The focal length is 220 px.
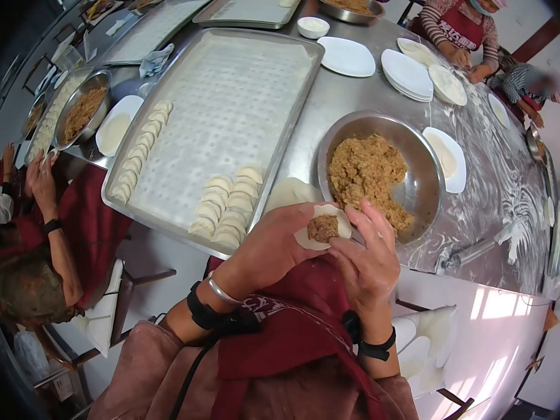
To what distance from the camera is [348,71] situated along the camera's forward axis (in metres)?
0.481

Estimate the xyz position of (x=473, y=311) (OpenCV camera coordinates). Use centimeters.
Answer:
(154.6, 82.6, 104.7)

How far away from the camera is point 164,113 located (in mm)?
435

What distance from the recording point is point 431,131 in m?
0.464

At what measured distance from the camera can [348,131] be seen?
42.2 centimetres

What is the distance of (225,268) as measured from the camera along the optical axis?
237 mm

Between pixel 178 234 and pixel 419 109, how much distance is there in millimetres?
712

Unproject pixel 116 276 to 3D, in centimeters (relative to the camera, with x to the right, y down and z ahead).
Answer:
(-54.6, 21.7, 53.2)

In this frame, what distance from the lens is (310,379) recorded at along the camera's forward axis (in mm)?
177

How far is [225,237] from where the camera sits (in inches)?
15.60

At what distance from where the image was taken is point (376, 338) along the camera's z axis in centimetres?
24.8

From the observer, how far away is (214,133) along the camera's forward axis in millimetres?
447

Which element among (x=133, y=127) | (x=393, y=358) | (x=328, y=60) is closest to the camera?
(x=393, y=358)

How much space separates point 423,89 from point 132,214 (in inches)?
32.36

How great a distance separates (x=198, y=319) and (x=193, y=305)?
0.019m

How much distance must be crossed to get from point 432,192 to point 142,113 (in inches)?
28.12

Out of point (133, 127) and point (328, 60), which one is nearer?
point (133, 127)

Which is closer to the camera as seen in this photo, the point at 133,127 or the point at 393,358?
the point at 393,358

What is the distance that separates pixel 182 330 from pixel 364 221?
27.0cm

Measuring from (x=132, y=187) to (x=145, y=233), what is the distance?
2.337ft

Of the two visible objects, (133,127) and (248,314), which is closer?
(248,314)

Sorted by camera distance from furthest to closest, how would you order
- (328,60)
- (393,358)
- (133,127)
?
(328,60) > (133,127) > (393,358)

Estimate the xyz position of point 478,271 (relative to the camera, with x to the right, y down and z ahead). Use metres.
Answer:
(0.607, 0.189, 0.425)
